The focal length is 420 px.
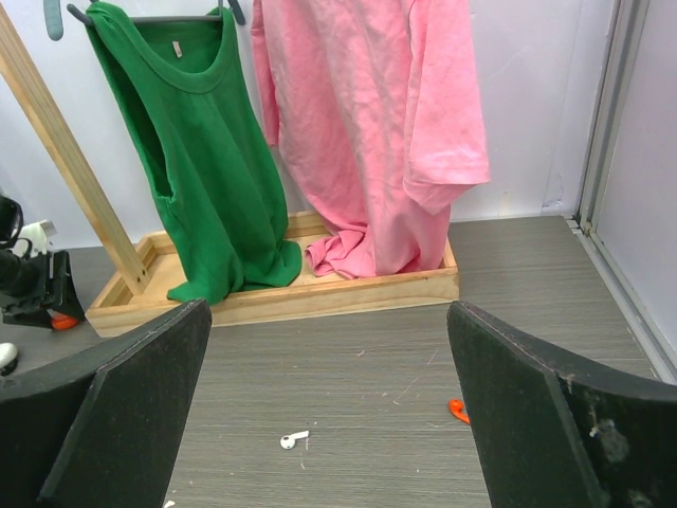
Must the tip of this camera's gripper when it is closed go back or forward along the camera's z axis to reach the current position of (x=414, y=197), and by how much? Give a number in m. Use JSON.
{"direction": "forward", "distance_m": 0.309}

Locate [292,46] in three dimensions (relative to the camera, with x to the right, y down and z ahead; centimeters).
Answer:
(-5.5, -28.8, 55.9)

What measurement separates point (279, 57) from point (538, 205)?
1.672 feet

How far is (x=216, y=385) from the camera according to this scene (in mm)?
544

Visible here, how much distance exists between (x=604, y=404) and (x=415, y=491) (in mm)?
390

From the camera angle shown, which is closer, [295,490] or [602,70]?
[295,490]

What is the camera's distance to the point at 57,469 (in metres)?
0.070

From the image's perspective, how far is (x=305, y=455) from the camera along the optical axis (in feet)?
1.456

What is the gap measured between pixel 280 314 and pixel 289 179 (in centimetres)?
27.9

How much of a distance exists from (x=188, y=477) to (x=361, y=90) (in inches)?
18.65

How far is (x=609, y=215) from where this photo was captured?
0.644 meters

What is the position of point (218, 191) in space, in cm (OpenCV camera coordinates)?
(-15.2, -9.0, 55.4)

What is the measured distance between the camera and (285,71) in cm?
58.8

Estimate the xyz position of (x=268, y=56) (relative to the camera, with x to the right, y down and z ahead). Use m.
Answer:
(-0.097, -0.305, 0.623)

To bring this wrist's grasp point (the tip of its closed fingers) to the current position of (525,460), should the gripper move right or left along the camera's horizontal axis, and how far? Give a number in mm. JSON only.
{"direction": "right", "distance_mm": 45}

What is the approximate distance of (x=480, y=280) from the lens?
0.617 meters

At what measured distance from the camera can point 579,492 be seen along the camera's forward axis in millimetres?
73

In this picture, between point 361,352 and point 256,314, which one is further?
point 256,314

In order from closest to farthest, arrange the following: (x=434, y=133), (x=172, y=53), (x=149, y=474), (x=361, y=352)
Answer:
(x=149, y=474), (x=434, y=133), (x=172, y=53), (x=361, y=352)

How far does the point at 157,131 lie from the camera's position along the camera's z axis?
429 mm

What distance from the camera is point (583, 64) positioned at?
23.91 inches

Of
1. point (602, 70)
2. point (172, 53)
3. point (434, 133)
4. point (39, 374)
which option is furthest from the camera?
point (602, 70)

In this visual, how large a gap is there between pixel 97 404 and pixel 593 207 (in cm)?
79.1

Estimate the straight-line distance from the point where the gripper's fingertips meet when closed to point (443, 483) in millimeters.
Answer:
335

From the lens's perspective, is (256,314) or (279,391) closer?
(279,391)

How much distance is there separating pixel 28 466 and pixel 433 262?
551 millimetres

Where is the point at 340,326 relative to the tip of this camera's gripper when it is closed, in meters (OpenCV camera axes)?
(0.012, 0.078, 0.442)
